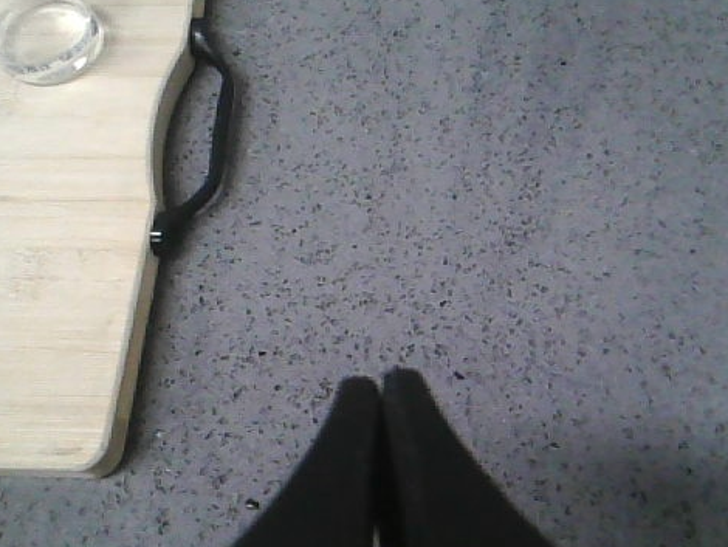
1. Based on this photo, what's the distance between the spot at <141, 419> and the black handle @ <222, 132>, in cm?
11.8 centimetres.
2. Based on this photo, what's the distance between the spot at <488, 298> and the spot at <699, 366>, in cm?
7.8 centimetres.
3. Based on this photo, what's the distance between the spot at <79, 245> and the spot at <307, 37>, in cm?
13.9 centimetres.
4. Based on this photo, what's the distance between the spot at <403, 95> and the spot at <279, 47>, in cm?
6.3 centimetres.
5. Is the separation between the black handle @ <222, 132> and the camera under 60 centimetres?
Yep.
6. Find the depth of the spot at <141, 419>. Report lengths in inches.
10.9 inches.
